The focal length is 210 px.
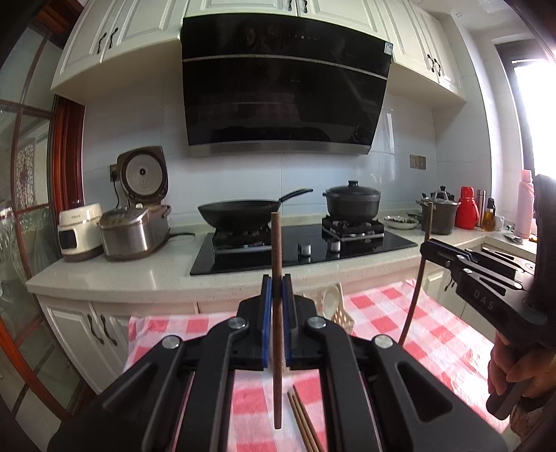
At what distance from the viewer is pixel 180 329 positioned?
1.524ft

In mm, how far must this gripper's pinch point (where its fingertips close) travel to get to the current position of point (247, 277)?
443

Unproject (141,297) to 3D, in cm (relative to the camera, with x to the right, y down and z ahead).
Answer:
(-36.6, 18.4, 47.3)

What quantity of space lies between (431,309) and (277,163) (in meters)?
0.93

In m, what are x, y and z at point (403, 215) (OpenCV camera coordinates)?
(0.787, -0.086, 1.177)

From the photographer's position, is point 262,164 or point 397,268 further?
point 262,164

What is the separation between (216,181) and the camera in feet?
3.37

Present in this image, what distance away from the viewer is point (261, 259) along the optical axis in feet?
2.19

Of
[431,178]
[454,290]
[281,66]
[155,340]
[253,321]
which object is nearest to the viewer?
[253,321]

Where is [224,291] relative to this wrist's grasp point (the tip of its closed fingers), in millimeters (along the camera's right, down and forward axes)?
(-132, 122, 381)

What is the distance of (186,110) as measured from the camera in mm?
738

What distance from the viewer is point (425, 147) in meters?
1.22

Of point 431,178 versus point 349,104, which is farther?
point 431,178

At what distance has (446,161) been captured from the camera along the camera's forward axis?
116.7 cm

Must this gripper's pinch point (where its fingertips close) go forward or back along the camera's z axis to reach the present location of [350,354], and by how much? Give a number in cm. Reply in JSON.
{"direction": "back", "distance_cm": 7.4}

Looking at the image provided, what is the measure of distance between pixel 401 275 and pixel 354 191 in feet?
1.21

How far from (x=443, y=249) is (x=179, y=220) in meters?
1.10

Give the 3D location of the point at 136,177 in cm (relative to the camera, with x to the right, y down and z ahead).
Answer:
(-67.0, -24.3, 84.4)

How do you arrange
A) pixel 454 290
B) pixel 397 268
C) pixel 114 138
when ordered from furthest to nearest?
1. pixel 114 138
2. pixel 454 290
3. pixel 397 268

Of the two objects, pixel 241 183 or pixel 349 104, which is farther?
pixel 241 183

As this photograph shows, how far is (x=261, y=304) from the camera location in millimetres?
89

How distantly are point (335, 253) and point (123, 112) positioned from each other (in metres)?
1.26

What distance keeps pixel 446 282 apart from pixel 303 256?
72.5 cm

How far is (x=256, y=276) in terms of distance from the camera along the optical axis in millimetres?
565

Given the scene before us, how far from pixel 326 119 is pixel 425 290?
87.7 cm

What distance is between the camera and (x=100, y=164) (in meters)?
0.86

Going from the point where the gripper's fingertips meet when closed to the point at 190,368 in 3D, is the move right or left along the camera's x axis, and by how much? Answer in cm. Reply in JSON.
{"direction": "left", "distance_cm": 2.9}
